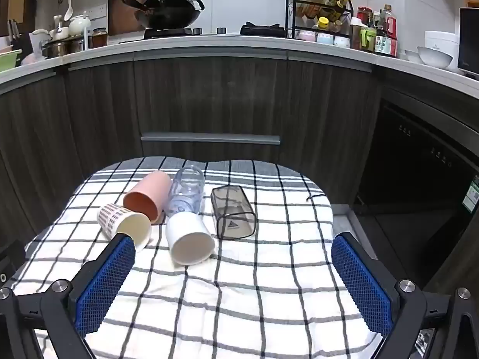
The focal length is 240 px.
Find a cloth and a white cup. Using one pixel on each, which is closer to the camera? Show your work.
Cloth: pixel (260, 322), depth ≈ 26.0 cm
White cup: pixel (191, 243), depth ≈ 32.9 cm
Comparison: 26.0 < 32.9
Closer to the camera: cloth
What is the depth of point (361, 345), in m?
0.209
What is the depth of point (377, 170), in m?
0.849
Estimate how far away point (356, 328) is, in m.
0.234
